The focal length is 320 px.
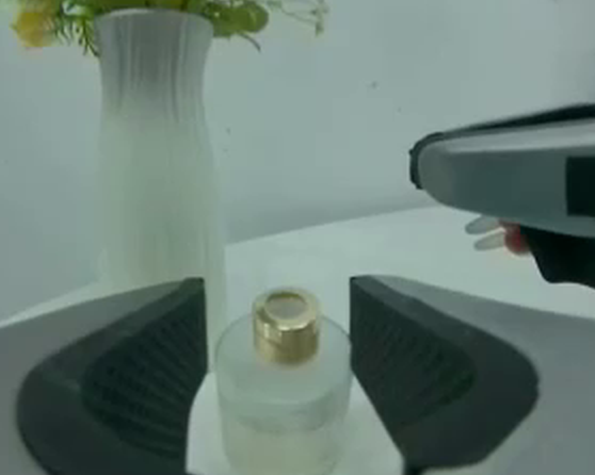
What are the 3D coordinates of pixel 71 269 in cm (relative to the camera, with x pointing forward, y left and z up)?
(40.8, 31.1, -6.3)

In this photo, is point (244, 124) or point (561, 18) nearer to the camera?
point (244, 124)

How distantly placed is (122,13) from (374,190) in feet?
1.457

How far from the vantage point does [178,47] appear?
5.05 inches

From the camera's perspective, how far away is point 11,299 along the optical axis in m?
0.399

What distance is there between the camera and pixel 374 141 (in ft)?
1.554

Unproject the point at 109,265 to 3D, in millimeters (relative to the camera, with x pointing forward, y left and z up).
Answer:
(171, 104, -21)

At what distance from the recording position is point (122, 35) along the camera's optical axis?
11.6 centimetres

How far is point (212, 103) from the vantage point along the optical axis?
39.1cm

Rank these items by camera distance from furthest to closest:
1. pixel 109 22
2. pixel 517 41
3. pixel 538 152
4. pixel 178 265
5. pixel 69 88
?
pixel 517 41, pixel 69 88, pixel 178 265, pixel 109 22, pixel 538 152

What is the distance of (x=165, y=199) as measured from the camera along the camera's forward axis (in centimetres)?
15.7

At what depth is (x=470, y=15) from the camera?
17.76 inches

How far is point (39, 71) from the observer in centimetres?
30.2

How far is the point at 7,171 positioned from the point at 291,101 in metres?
0.412

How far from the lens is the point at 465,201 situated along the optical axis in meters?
0.107

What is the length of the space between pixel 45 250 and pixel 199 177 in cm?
37.2

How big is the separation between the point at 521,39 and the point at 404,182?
0.423 meters

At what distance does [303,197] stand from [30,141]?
0.389 metres

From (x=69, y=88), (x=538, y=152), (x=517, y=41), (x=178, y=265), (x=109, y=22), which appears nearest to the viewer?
(x=538, y=152)

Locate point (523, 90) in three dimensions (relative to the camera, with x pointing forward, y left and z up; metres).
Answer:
(0.547, -0.483, 0.273)

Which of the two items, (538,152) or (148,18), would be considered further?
(148,18)

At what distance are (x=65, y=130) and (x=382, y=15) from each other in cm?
49.5

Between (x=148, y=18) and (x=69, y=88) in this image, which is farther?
(x=69, y=88)
